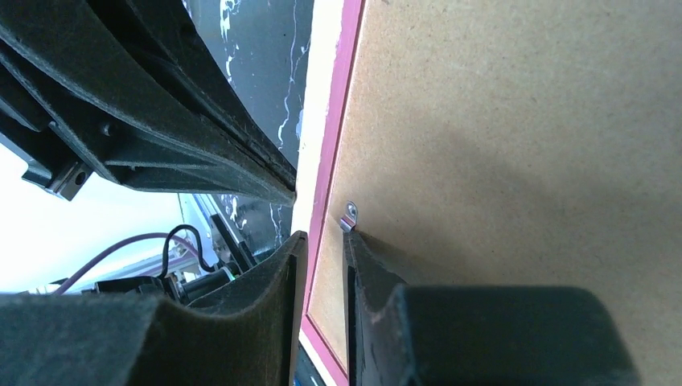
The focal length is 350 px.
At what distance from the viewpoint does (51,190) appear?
13.7 cm

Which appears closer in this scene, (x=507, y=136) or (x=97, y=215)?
(x=507, y=136)

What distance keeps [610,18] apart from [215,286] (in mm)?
383

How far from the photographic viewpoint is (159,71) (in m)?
0.119

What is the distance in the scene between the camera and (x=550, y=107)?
75 mm

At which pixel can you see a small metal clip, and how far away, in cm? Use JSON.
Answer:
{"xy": [348, 215], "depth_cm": 14.9}

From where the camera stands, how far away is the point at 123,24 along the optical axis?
107 mm

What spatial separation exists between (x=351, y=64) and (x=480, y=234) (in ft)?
0.223

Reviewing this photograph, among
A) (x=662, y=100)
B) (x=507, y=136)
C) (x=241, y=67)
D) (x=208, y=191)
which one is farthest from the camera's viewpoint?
(x=241, y=67)

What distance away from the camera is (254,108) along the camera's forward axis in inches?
8.85

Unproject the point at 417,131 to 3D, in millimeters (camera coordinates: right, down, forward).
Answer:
(23, -19, 104)

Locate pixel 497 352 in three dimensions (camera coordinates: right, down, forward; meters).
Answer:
(0.014, 0.014, 0.030)

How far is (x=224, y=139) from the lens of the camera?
0.133 meters

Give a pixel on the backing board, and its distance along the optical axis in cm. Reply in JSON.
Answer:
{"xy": [523, 145], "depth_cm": 8.1}

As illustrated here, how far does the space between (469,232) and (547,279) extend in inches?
0.89

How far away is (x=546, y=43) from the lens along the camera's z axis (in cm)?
7.1

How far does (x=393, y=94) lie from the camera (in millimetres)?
107

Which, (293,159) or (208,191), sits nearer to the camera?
(208,191)

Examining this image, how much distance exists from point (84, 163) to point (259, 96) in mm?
102
